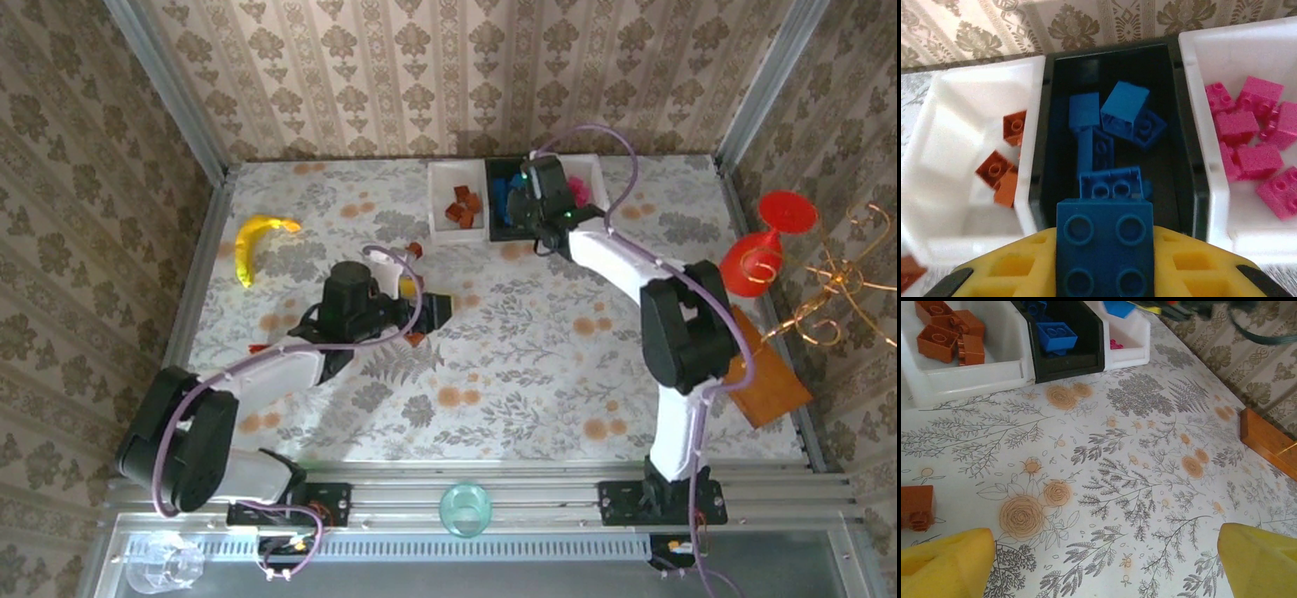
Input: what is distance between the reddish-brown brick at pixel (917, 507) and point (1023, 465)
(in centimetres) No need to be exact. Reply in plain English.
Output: roughly 10 cm
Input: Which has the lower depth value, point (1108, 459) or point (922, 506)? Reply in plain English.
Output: Point (922, 506) is closer to the camera.
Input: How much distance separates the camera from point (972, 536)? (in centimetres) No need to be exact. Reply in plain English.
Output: Looks like 8 cm.
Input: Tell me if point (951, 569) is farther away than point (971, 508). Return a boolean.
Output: False
